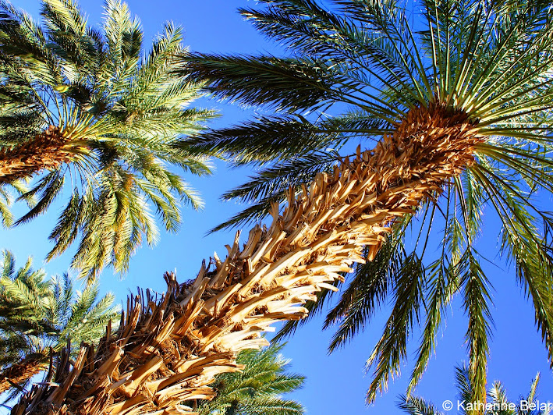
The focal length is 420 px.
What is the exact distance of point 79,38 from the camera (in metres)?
10.2

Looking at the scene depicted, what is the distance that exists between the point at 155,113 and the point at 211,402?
7315mm

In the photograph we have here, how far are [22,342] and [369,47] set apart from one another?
13044 mm

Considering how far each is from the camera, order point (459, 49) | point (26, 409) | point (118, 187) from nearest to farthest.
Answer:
point (26, 409)
point (459, 49)
point (118, 187)

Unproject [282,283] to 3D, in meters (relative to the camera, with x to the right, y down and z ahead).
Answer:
(0.04, 0.47, 2.61)

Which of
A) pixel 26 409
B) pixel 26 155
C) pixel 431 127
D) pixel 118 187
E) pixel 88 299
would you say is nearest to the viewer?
pixel 26 409

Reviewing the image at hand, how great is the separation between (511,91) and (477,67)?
0.90 meters

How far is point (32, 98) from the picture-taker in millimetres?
10573

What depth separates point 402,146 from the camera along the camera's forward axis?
414 cm

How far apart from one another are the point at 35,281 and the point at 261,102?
13.5 meters

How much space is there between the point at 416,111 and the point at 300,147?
1.93m

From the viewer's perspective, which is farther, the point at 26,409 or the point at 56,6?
the point at 56,6

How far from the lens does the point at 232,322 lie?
7.35 feet

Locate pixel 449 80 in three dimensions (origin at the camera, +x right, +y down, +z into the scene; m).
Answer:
(2.39, -1.75, 5.79)

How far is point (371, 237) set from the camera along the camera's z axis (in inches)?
135

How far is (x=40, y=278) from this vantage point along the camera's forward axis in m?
16.5

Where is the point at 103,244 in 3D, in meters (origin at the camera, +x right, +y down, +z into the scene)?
(-4.50, 0.96, 10.85)

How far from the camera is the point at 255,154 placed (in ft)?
21.4

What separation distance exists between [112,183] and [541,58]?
952 centimetres

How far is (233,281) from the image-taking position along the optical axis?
95.8 inches

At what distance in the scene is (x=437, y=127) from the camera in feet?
14.4

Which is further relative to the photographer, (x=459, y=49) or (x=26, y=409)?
(x=459, y=49)

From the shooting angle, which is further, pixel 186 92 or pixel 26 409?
pixel 186 92
